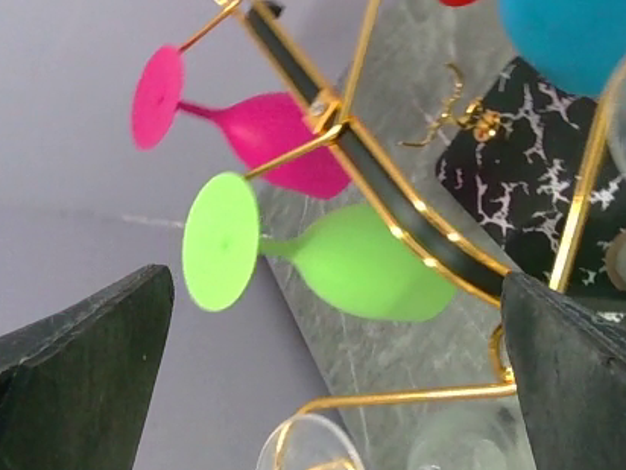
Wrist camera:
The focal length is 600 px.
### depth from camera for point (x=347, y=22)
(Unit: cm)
The camera is 66.5 centimetres from point (x=347, y=22).

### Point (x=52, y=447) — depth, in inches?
The depth is 3.7 inches.

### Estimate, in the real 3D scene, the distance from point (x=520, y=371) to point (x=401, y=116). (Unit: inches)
It comes to 20.7 inches.

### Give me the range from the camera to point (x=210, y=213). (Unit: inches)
It's roughly 13.4 inches from the lens.

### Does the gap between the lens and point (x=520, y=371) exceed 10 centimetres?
Yes

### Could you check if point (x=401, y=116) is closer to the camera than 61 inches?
Yes

